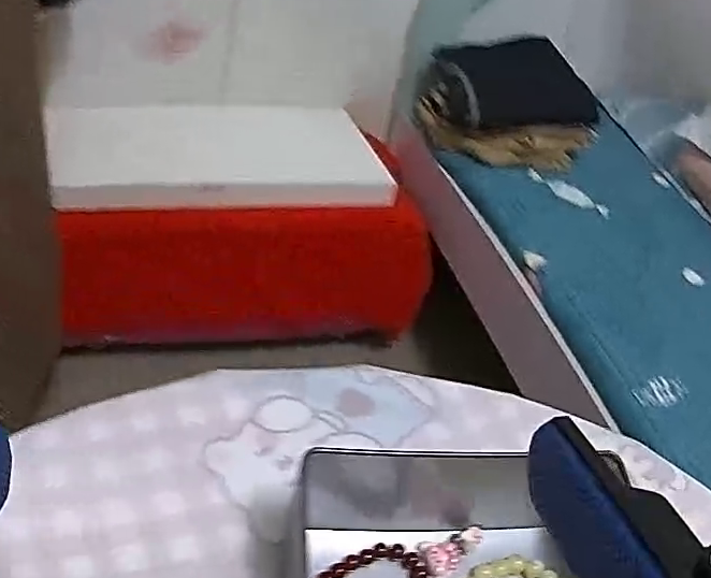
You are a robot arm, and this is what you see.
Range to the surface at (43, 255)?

Depth: 34.6 in.

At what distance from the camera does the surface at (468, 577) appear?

Roughly 11.2 in.

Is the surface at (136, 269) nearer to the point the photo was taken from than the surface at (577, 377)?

no

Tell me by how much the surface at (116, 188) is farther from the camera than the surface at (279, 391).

Close to 25.8 in.

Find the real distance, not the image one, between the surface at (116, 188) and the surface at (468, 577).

Best guess: 35.2 in.

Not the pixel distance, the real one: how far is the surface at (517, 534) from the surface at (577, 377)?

About 24.2 in.

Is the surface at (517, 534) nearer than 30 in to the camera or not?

yes

